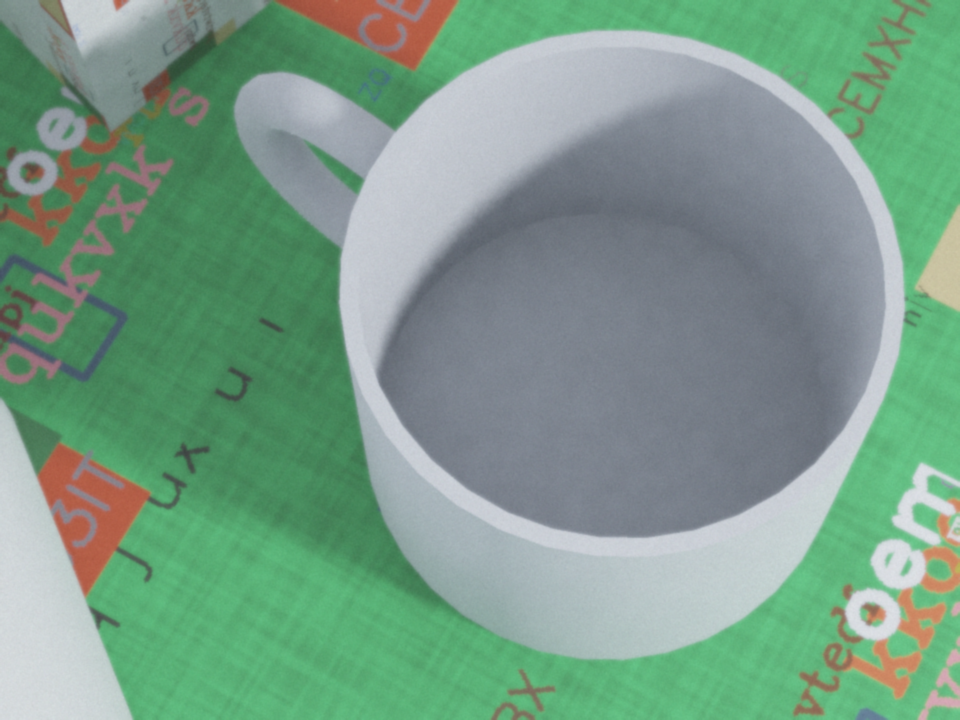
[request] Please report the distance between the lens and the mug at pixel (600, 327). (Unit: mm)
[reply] Approximately 450 millimeters
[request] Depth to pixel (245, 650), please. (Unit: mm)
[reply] Approximately 434 millimeters
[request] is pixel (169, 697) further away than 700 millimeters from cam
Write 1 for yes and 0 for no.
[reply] 0
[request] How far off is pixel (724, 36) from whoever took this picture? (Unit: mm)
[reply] Approximately 475 millimeters
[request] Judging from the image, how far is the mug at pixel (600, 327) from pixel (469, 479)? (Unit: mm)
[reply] Approximately 40 millimeters
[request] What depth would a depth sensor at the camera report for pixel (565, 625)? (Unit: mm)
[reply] Approximately 410 millimeters
